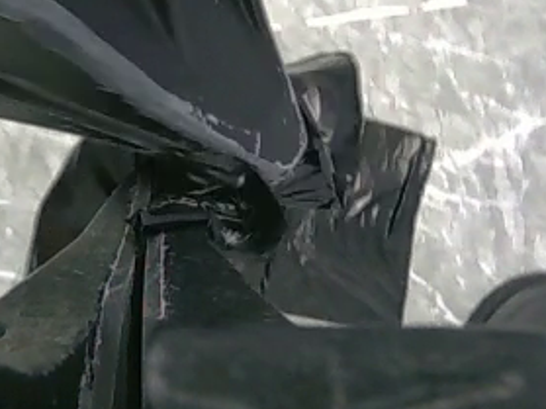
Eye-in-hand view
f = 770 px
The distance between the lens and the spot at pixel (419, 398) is 3 cm.
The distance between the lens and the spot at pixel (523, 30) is 47 cm.
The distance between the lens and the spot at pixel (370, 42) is 45 cm.
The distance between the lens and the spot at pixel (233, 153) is 11 cm.
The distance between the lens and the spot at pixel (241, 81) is 12 cm.
